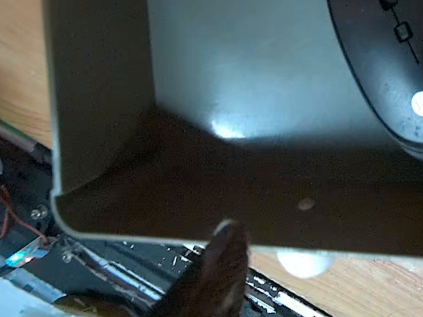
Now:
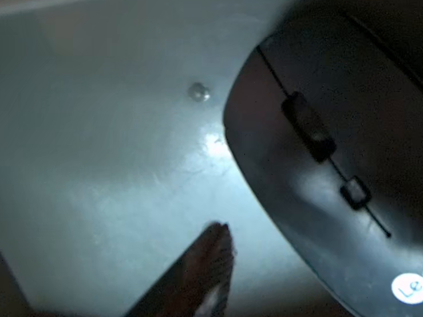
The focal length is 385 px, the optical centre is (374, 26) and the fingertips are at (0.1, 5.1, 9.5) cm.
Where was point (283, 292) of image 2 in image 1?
[345, 135]
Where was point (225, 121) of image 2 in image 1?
out of view
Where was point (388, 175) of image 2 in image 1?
out of view
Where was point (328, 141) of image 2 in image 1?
out of view
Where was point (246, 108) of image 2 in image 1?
out of view
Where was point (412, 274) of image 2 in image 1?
out of view
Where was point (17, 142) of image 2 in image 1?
out of view
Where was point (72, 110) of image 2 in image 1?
out of view
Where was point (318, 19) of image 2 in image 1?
out of view
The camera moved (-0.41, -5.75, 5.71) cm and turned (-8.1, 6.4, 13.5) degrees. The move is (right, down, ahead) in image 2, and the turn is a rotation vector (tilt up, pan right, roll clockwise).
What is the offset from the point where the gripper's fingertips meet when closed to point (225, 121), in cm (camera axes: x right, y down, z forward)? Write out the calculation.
Match in image 1: out of view, so can't triangulate
Estimated depth ≈ 10.6 cm
Right of the camera ≈ -4.1 cm
Down from the camera ≈ 2.4 cm
From the fingertips = (right, down, depth) - fingertips = (-4.1, 2.4, 10.6) - (0.1, 5.1, 9.5) = (-4.2, -2.7, 1.1) cm
Between the fingers? no
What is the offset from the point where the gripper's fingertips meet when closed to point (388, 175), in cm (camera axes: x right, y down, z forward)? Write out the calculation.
Match in image 1: out of view, so can't triangulate
Estimated depth ≈ 9.6 cm
Right of the camera ≈ 0.4 cm
Down from the camera ≈ 3.5 cm
From the fingertips = (right, down, depth) - fingertips = (0.4, 3.5, 9.6) - (0.1, 5.1, 9.5) = (0.3, -1.6, 0.1) cm
Between the fingers? maybe
